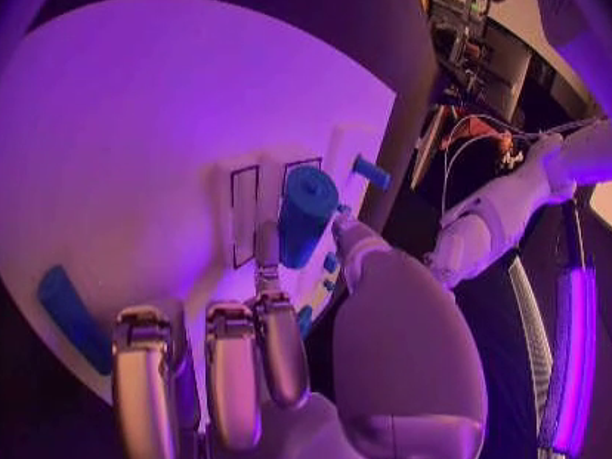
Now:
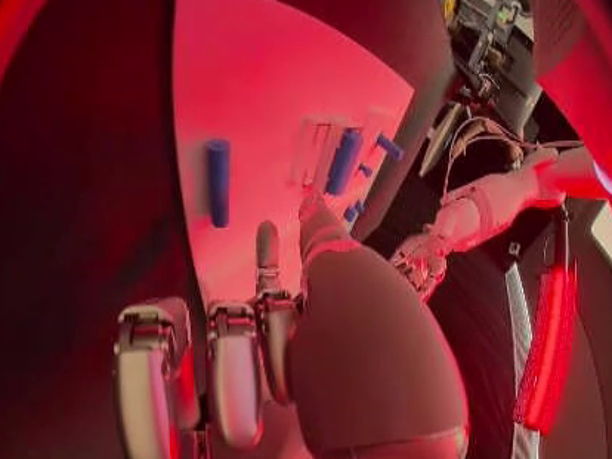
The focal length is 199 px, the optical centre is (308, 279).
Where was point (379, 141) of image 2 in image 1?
[357, 167]
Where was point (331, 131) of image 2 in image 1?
[265, 175]
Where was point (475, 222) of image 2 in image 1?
[484, 241]
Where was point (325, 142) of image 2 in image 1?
[260, 196]
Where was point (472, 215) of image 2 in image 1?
[480, 233]
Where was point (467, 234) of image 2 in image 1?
[476, 257]
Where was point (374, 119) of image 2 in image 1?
[346, 139]
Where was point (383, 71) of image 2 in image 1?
[349, 69]
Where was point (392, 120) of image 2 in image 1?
[373, 137]
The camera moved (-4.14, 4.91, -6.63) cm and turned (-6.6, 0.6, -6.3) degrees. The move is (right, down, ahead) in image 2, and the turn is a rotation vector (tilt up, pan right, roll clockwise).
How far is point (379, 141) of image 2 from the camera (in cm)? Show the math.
Same point in image 1: (357, 167)
Lens distortion: too large to triangulate
Depth by eye ≈ 26.9 cm
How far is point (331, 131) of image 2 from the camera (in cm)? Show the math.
Same point in image 1: (265, 175)
Lens distortion: too large to triangulate
Depth by eye ≈ 16.6 cm
